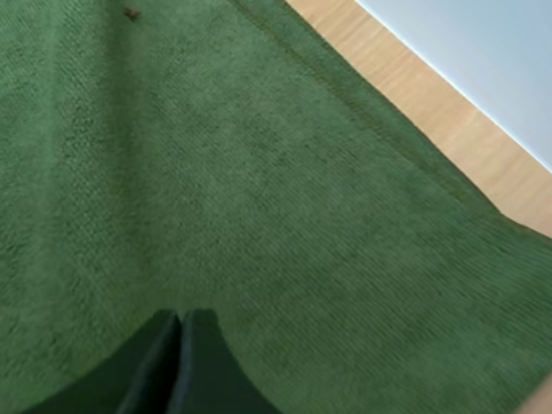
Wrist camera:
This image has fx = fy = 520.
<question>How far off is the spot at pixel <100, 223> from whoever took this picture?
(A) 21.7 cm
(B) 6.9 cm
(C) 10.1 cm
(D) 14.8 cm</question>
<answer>(A)</answer>
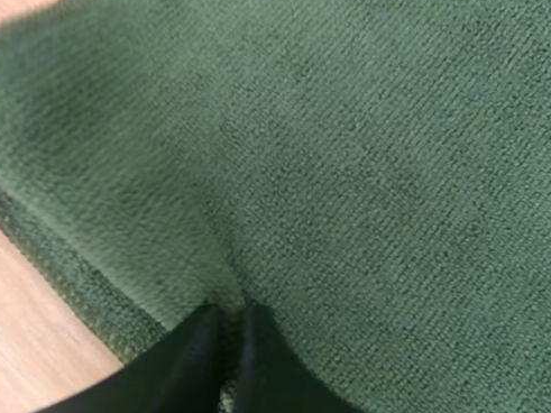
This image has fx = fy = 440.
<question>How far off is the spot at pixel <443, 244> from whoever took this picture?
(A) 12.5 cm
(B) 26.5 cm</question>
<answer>(A)</answer>
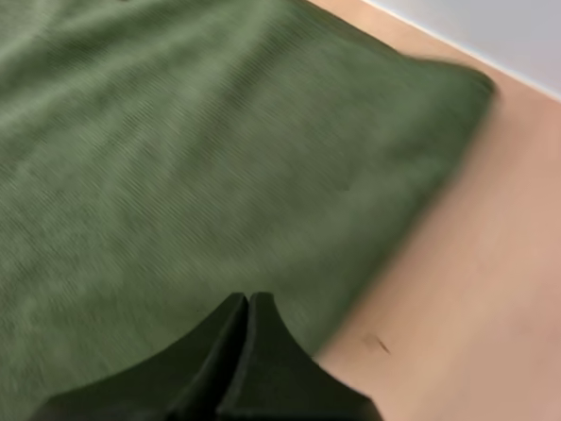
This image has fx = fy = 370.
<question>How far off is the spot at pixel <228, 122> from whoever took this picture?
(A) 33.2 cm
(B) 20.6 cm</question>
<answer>(B)</answer>
